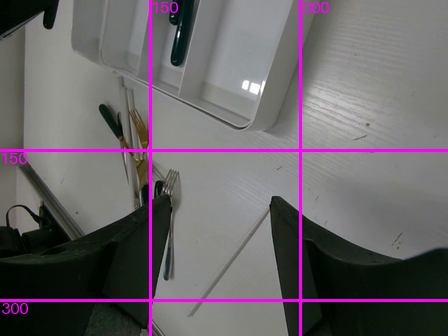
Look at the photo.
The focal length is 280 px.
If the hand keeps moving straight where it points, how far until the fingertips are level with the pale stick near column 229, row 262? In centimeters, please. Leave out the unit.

4.2

